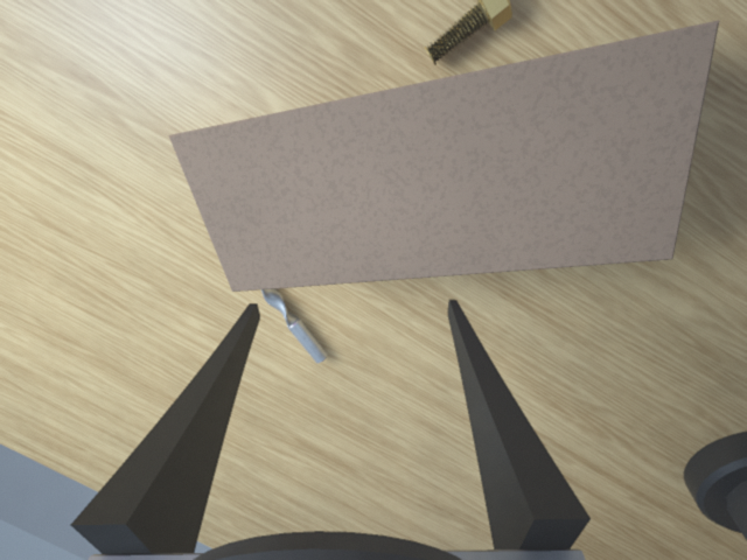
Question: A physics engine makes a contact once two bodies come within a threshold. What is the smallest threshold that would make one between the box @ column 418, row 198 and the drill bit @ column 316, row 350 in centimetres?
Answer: 2.5 centimeters

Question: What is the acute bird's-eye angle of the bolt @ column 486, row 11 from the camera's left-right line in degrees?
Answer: 36 deg

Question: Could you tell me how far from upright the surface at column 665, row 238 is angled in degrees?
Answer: 90 deg

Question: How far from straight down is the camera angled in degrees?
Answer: 31 deg

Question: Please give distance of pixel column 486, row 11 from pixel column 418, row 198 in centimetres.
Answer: 8.8 centimeters

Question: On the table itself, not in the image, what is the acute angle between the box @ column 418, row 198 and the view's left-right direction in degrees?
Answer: 11 deg

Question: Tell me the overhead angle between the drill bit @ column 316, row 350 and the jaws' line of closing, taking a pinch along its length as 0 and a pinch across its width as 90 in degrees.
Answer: 58 deg

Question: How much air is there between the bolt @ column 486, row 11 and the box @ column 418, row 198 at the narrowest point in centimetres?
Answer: 0.6 centimeters

